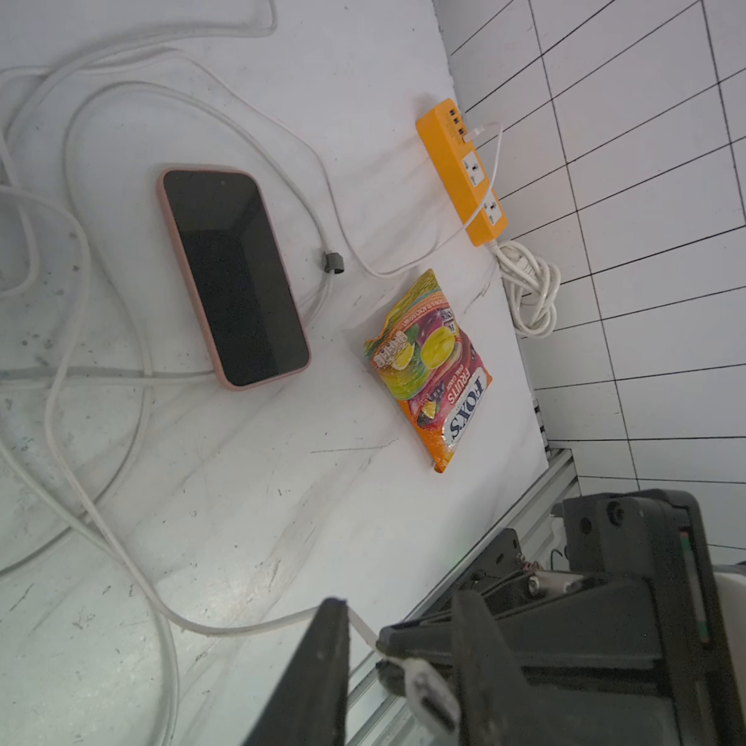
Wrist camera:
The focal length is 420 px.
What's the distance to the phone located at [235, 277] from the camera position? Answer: 30.3 centimetres.
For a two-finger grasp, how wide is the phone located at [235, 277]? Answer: 7.5 centimetres.
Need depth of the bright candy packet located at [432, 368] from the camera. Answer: 40.9 centimetres.
